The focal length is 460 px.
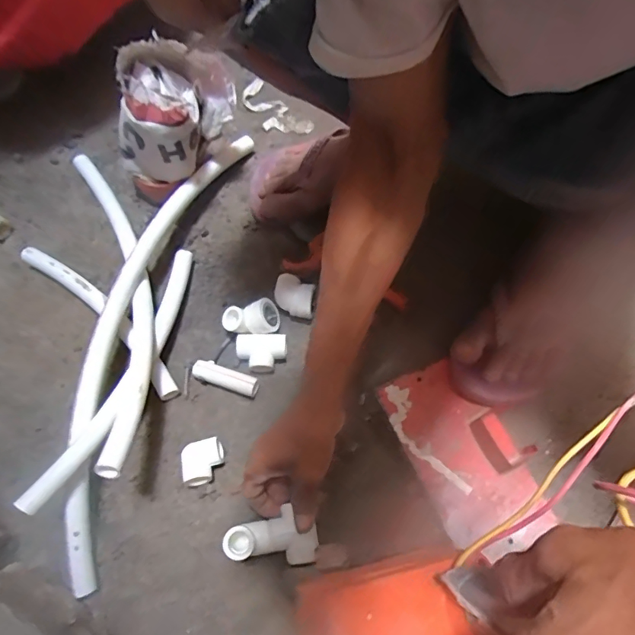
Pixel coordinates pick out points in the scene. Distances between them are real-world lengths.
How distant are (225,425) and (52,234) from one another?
1.110ft

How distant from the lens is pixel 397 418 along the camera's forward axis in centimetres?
48.6

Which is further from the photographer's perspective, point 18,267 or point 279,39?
point 18,267

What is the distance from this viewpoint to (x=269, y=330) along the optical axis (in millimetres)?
513

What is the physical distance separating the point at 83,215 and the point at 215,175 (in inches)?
7.01

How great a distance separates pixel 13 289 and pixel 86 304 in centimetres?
10.3

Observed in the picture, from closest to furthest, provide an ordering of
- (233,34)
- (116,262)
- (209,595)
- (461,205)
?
(233,34) < (209,595) < (461,205) < (116,262)

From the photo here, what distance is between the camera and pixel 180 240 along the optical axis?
1.902 ft

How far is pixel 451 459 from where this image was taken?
47.2 cm

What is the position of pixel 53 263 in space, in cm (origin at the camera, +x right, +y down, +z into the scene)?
(-30.8, -6.2, 53.5)

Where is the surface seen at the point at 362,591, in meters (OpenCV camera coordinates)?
(0.023, 0.141, 0.230)

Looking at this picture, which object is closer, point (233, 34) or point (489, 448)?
point (233, 34)

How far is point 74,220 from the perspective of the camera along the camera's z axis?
0.593 metres

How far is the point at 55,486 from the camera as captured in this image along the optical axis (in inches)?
15.43

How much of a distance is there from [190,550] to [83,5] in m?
0.628

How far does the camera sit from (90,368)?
454 mm

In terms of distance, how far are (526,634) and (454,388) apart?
0.338 m

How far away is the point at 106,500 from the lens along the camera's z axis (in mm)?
454

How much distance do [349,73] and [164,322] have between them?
1.086 ft

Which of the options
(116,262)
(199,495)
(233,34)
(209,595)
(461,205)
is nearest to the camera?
(233,34)

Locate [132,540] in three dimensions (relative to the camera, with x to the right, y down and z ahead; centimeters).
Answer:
(-18.5, 22.3, 44.4)

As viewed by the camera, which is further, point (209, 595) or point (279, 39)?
point (209, 595)

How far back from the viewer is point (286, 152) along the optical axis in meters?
0.604
